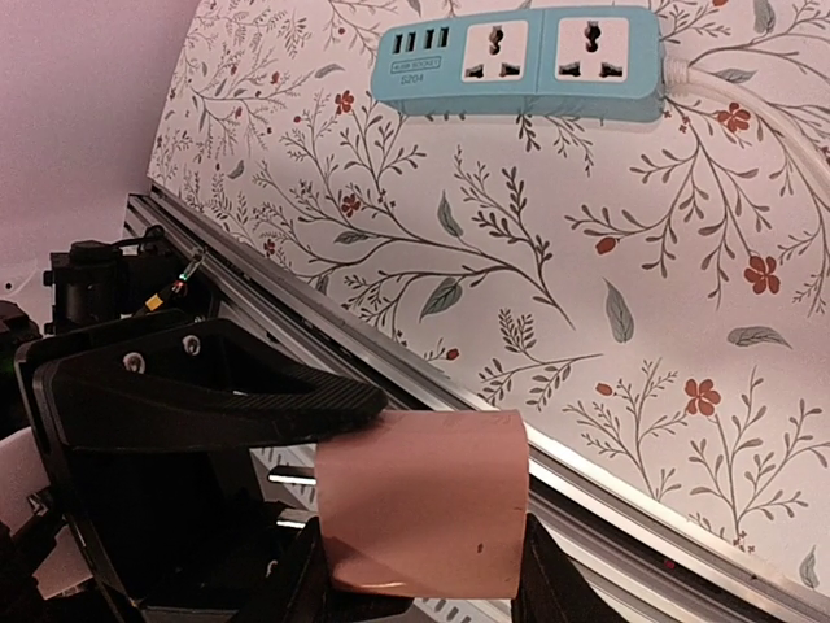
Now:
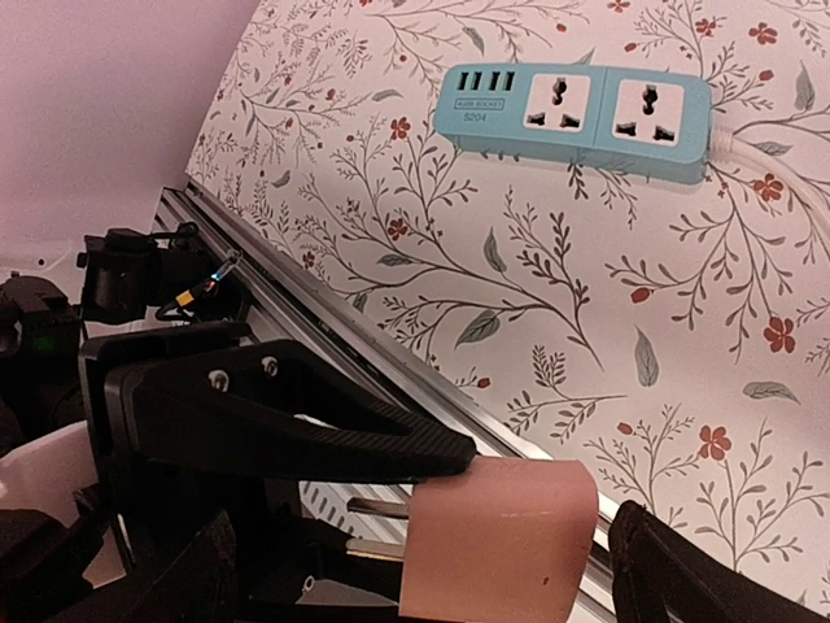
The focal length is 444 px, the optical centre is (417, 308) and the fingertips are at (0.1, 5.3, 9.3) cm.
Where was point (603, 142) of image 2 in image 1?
[547, 86]
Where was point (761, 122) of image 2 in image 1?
[719, 49]
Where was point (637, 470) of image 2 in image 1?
[622, 432]
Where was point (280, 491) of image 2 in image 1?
[235, 475]
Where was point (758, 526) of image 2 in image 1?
[757, 482]
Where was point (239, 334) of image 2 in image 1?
[171, 321]
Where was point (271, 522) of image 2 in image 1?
[230, 509]
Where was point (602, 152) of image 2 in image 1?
[547, 97]
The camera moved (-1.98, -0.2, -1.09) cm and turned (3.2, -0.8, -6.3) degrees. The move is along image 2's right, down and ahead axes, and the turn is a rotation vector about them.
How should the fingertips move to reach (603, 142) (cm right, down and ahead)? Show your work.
In image 1: (547, 86)
Lens distortion: too large to triangulate
Depth ≈ 19.4 cm
Right of the camera ≈ 9.1 cm
Down from the camera ≈ -8.2 cm
From the fingertips = (right, down, depth) - fingertips = (9.1, -8.2, 19.4) - (0.1, 5.3, 9.3) = (9.0, -13.5, 10.1) cm
Is that point where the fingertips would close? no
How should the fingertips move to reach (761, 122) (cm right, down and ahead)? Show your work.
In image 1: (719, 49)
Lens distortion: too large to triangulate
Depth ≈ 16.9 cm
Right of the camera ≈ 18.1 cm
Down from the camera ≈ -9.8 cm
From the fingertips = (right, down, depth) - fingertips = (18.1, -9.8, 16.9) - (0.1, 5.3, 9.3) = (18.0, -15.1, 7.6) cm
Is that point where the fingertips would close? no
